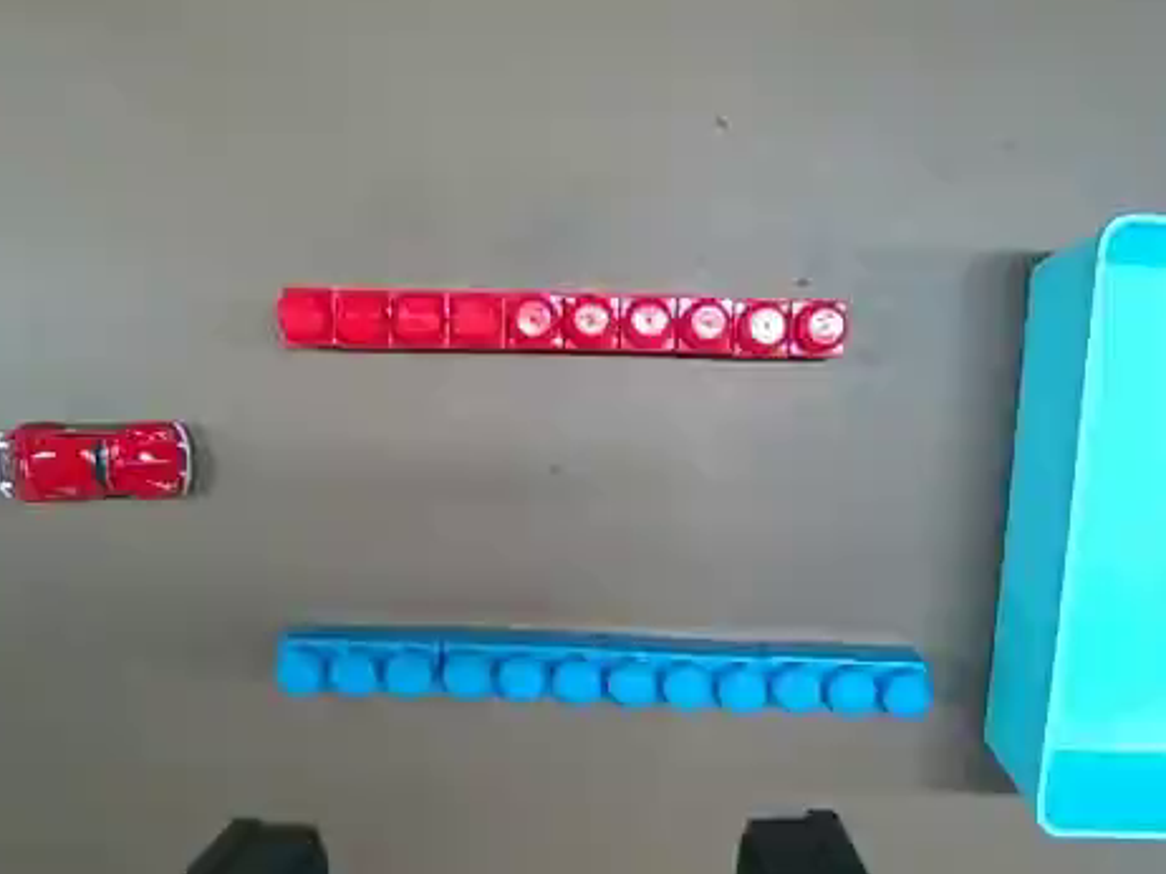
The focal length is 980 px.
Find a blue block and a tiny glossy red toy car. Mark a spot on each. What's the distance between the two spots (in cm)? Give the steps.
Blue block: pixel (357, 660), depth: about 54.9 cm
Tiny glossy red toy car: pixel (44, 463), depth: about 54.8 cm
Offset in the image plane: about 21.0 cm
Depth offset = 54.9 - 54.8 = 0.1 cm
Total distance = sqrt(offset in the image plane^2 + depth offset^2) = sqrt(21.0^2 + 0.1^2) = 21.0 cm
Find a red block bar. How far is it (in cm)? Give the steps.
Position in the image: (374, 319)
Opposite edges: (278, 317), (846, 329)
Apparent size = sqrt((846 - 278)^2 + (329 - 317)^2) = 568 px
True size: about 30.6 cm
Depth = focal length * true size / apparent size = 980 * 30.6 / 568 = 52.8 cm
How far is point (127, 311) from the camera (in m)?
0.570
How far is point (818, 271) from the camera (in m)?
0.565
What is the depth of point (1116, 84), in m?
0.548
